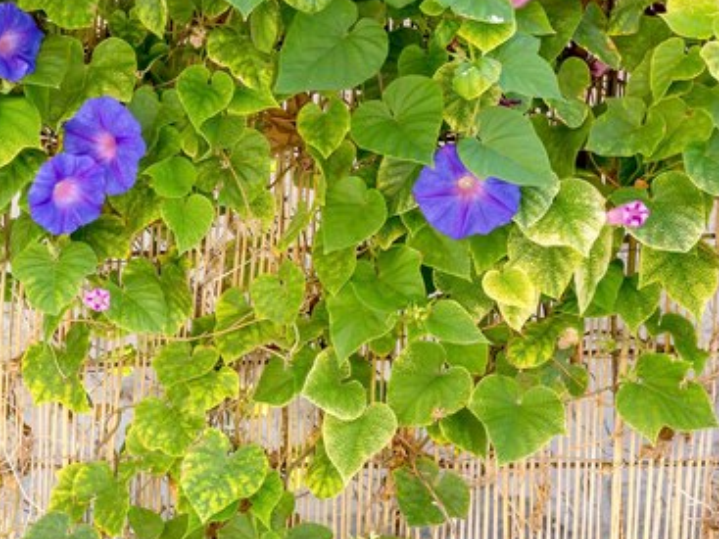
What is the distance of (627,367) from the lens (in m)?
1.46

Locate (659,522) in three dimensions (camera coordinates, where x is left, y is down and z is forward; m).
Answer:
(-0.34, 0.28, 1.52)

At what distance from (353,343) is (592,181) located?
286 millimetres

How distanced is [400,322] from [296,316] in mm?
106

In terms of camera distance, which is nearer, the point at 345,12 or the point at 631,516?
the point at 345,12

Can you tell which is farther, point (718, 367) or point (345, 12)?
point (718, 367)

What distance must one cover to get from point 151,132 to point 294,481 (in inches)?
16.3

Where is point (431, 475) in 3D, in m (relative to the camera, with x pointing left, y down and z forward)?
(-0.08, 0.22, 1.48)

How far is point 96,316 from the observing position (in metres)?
1.46

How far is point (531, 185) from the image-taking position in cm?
122

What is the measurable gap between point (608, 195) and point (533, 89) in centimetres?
18

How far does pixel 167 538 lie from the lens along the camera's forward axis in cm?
149

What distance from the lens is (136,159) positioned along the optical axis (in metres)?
1.28

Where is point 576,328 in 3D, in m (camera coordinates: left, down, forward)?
(-0.23, 0.06, 1.40)

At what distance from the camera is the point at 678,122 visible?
126cm

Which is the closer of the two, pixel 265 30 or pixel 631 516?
pixel 265 30

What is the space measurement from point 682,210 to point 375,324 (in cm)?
31

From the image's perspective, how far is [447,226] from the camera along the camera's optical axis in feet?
4.12

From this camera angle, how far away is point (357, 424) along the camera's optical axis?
4.46 feet

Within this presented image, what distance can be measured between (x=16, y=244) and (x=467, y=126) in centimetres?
48

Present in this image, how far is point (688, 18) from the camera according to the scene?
3.98ft
